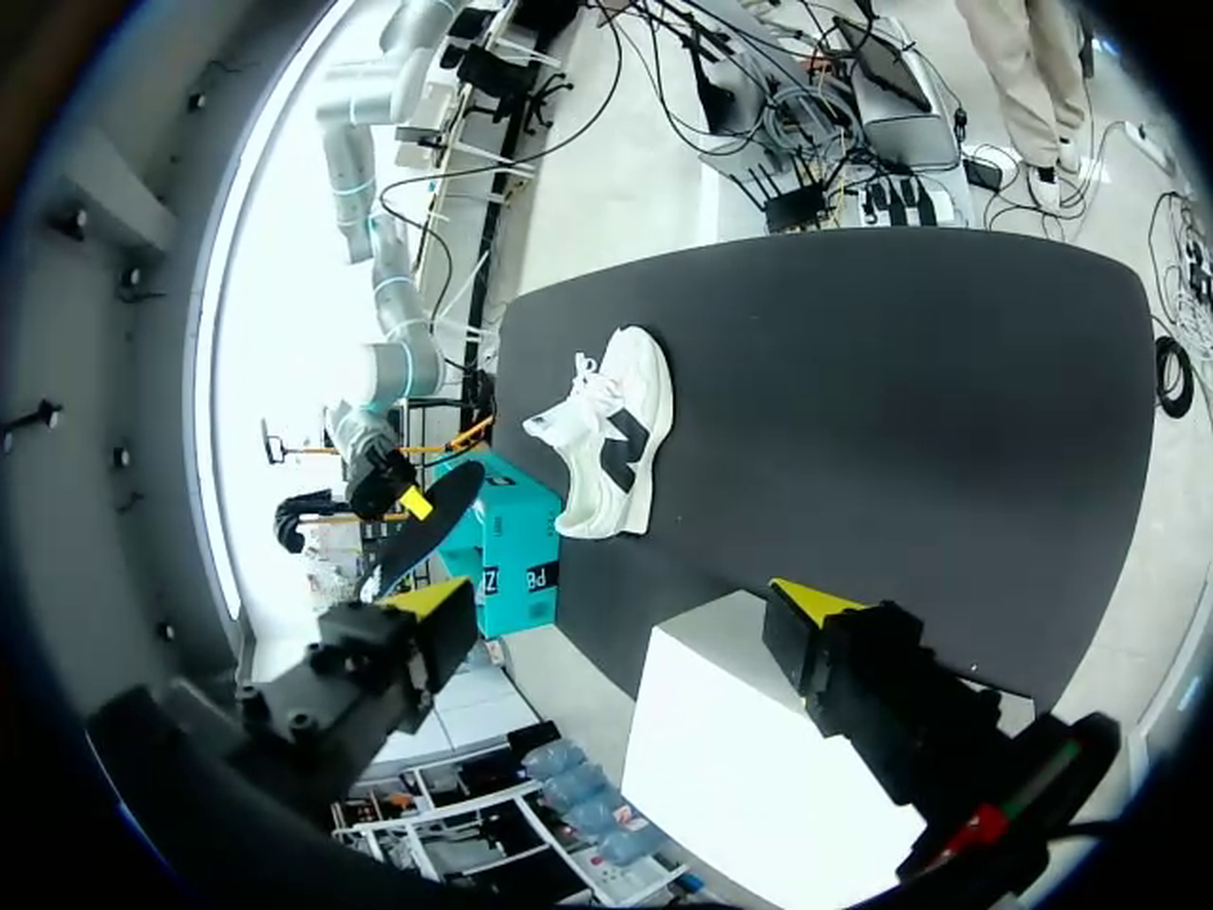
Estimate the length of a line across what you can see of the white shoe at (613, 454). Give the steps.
Real size ≈ 25.7 cm
Endpoints: (582, 355), (639, 534)
Size in pixels = √((639 − 582)² + (534 − 355)²) = 188 px
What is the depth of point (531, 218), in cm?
264.2
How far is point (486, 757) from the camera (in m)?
2.188
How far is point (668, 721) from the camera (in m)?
0.317
